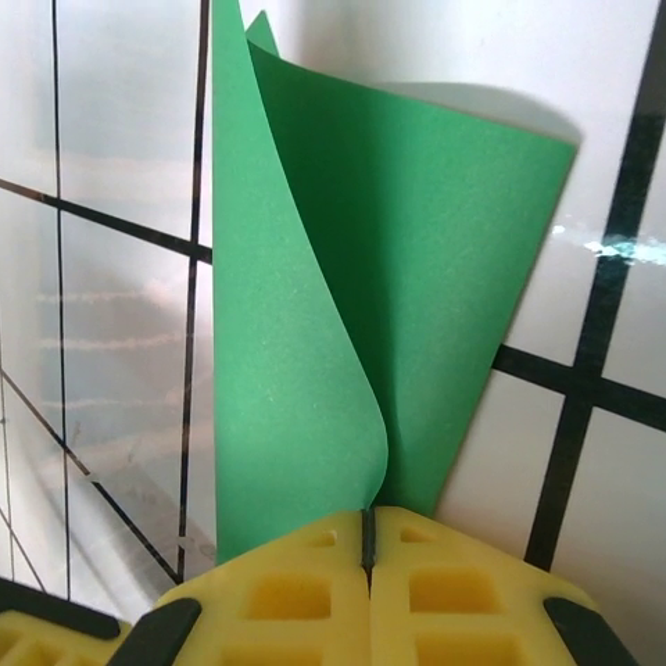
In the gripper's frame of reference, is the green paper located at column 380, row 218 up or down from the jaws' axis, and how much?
You'd move 51 millimeters up.
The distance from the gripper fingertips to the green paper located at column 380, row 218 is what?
Something like 54 millimeters.
